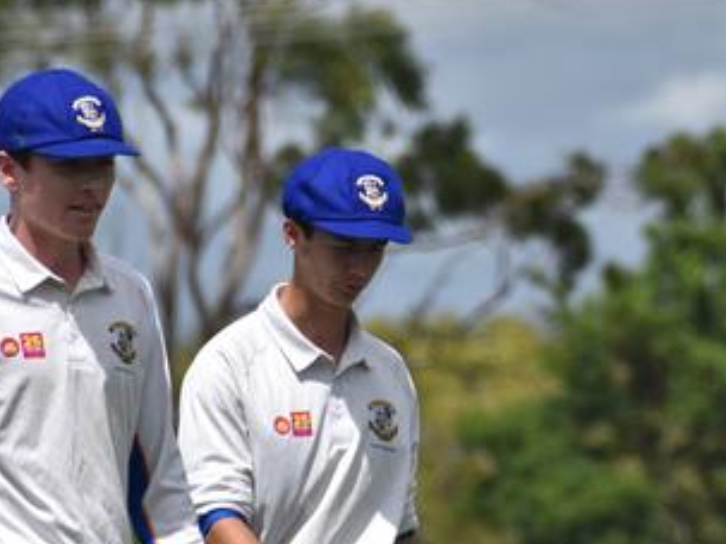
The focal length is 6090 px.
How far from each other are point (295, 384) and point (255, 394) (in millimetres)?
144

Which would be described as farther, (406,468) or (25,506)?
(406,468)

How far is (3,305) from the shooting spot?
1488 centimetres

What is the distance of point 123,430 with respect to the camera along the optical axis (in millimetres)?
15107

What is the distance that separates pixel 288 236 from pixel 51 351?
3.46m

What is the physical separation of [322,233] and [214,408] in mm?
619

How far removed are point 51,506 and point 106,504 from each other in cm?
27

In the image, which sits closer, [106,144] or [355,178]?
[106,144]

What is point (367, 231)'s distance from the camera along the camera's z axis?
17579 millimetres

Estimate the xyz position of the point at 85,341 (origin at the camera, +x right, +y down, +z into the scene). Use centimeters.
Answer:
(-68, 17, 1497)

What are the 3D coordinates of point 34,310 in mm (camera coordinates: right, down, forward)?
(-804, 94, 14916)

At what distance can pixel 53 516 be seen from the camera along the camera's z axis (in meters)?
14.6

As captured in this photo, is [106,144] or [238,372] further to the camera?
[238,372]

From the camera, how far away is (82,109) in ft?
49.3

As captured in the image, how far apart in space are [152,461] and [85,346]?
20.7 inches

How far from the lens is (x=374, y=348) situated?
719 inches

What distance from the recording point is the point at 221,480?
1728 centimetres

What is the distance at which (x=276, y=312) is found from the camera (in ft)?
59.4

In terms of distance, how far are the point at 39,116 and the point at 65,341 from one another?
58 centimetres

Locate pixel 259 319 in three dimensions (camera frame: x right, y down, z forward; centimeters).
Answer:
(-31, 14, 1814)

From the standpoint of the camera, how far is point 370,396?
18.0 metres
